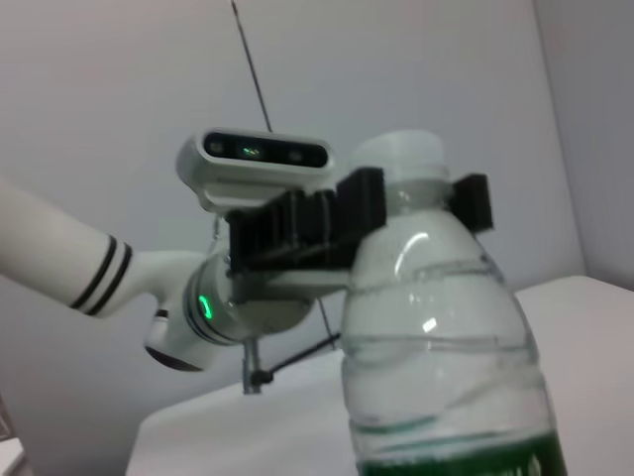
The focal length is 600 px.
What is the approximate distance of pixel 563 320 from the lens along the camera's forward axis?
67.8 cm

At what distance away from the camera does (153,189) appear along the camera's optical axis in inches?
28.53

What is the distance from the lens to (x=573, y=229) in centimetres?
81.8

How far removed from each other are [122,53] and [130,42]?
0.01 m

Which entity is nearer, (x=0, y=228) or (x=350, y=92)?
(x=0, y=228)

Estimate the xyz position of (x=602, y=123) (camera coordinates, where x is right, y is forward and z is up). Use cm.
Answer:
(31.7, 68.9, 13.2)

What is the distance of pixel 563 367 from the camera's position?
1.887 feet

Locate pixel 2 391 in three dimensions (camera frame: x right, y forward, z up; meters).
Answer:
(-0.380, 0.717, -0.180)

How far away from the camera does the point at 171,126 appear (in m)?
0.72

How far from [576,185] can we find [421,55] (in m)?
0.27

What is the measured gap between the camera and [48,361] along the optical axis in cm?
72.0

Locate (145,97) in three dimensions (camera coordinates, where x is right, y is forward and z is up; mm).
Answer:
(-209, 706, 166)

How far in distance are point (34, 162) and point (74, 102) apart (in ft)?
0.27

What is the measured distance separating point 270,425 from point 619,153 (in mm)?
481

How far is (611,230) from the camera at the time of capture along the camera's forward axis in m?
0.74

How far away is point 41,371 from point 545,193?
2.208ft

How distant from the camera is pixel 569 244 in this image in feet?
2.70

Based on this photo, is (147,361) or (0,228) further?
(147,361)

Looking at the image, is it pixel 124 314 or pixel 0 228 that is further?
pixel 124 314

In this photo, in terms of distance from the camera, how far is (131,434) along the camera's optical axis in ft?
2.46

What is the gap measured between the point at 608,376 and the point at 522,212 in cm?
31.0
